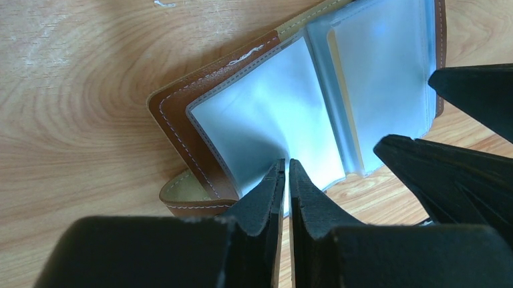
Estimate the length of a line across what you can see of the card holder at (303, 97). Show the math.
Physical size ≈ 16.6 cm
Opposite edges: (165, 185), (444, 34)
Size in pixels = √((444 − 165)² + (185 − 34)²) = 317 px
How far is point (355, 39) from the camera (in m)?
0.129
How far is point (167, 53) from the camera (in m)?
0.107
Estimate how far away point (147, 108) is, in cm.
11.2
